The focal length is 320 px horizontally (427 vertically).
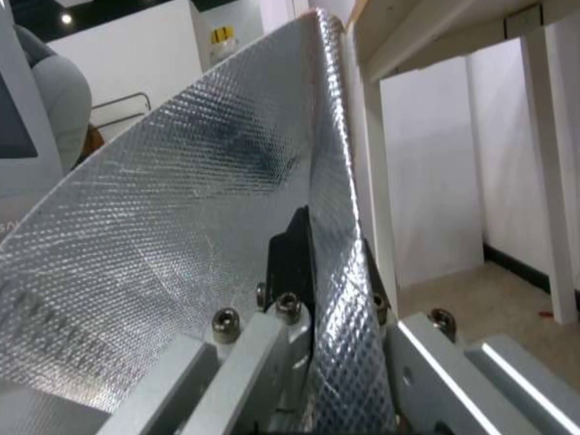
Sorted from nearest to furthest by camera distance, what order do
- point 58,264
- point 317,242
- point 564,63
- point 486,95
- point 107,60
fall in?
1. point 317,242
2. point 58,264
3. point 564,63
4. point 486,95
5. point 107,60

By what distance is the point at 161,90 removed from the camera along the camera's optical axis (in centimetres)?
271.3

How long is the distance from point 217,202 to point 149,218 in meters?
0.035

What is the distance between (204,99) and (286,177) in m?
0.051

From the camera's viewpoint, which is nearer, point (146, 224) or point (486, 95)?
point (146, 224)

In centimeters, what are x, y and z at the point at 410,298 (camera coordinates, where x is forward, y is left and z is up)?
(128.9, -49.3, -25.0)

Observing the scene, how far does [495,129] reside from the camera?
119.1 centimetres

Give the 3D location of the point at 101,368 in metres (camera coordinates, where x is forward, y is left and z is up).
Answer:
(0.154, 0.094, -0.056)

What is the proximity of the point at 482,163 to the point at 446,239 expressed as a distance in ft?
0.901

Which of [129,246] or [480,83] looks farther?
[480,83]

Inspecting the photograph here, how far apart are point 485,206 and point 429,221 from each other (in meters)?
0.239

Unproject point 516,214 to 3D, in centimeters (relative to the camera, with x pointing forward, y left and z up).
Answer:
(116.0, -83.6, 0.9)

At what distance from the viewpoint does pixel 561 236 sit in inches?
35.31

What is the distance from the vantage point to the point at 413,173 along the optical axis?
131.6 centimetres

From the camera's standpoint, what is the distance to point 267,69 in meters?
0.151

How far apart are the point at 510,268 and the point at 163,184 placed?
4.702 ft

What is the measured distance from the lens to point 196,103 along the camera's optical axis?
15.4 centimetres

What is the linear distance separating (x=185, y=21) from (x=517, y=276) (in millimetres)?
2722

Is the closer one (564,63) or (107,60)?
(564,63)

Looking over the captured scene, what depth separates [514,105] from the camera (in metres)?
1.073

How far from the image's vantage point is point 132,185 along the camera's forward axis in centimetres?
15.5

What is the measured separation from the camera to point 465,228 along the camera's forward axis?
4.408 feet

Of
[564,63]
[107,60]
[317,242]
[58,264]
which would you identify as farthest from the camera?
[107,60]
